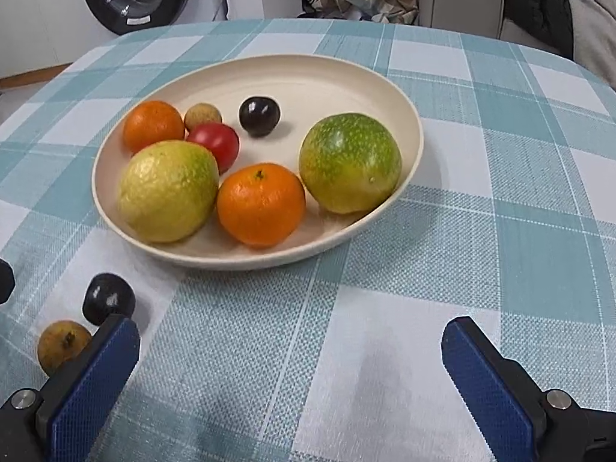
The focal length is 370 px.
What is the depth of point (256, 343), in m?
0.15
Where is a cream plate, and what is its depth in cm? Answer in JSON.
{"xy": [304, 80], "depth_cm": 26.8}
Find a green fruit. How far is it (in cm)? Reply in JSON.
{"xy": [349, 162], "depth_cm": 15.1}
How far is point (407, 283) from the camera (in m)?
0.16
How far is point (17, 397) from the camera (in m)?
0.06
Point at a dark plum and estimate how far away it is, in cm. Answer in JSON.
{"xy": [109, 298], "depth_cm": 14.6}
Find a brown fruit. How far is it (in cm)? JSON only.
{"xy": [64, 346], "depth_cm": 12.6}
